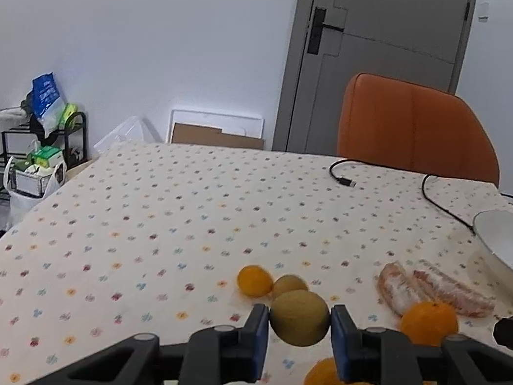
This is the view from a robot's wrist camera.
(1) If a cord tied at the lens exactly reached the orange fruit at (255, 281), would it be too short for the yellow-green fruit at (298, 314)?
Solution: no
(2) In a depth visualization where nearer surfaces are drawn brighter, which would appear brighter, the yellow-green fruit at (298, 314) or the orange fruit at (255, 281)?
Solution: the yellow-green fruit
